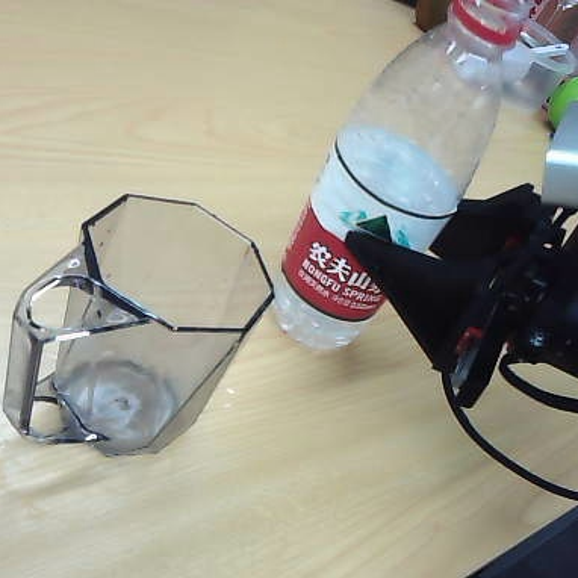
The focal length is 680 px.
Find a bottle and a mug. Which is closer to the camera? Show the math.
Bottle: pixel (386, 182), depth ~ 34.8 cm
Mug: pixel (144, 326), depth ~ 25.5 cm
Compare the depths: 25.5 < 34.8
Closer: mug
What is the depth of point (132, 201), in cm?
29.4
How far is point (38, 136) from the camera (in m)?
0.467
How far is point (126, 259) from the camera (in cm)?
30.8
